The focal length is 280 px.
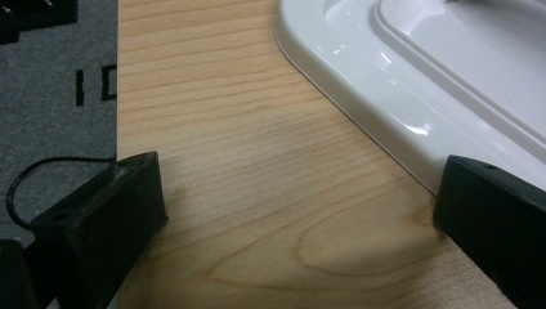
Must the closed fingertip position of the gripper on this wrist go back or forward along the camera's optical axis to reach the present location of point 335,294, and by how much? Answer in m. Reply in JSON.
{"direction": "back", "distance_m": 0.025}

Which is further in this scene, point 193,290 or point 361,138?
point 361,138

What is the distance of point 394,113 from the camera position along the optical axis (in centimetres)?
10.3

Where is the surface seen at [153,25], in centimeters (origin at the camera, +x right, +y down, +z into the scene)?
(-5.9, -6.5, 13.8)

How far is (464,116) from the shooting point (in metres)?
0.12

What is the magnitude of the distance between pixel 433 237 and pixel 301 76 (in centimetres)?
8.2

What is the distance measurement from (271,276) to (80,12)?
1.32 m

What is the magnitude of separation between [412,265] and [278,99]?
80mm

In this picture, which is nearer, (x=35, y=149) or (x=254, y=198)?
(x=254, y=198)

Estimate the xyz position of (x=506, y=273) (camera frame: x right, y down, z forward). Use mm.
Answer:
(54, 27, 64)

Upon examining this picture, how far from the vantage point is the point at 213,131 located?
11.3 cm

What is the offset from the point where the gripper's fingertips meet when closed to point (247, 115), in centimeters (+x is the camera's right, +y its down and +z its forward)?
(-2.0, -2.4, 0.3)

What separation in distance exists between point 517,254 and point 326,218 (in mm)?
51

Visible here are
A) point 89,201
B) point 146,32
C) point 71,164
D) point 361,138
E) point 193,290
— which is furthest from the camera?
point 71,164

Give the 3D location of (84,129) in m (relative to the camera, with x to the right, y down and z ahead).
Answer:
(-0.564, -0.076, 0.829)

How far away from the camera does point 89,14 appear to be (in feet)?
3.40

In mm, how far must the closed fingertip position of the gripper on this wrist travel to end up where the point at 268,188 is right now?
16

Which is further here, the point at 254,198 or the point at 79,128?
the point at 79,128

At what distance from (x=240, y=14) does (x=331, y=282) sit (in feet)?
0.42

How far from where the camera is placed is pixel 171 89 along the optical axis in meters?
0.12

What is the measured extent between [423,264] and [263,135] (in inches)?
2.85

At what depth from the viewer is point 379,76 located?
0.361ft

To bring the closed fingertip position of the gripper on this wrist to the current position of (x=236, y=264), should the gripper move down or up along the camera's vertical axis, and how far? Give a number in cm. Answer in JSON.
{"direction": "down", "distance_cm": 2.9}

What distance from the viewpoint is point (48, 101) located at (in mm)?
874

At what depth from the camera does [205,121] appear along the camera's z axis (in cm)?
11.5

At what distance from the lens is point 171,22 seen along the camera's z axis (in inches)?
5.46

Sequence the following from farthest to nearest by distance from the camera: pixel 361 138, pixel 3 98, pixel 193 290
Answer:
pixel 3 98 → pixel 361 138 → pixel 193 290
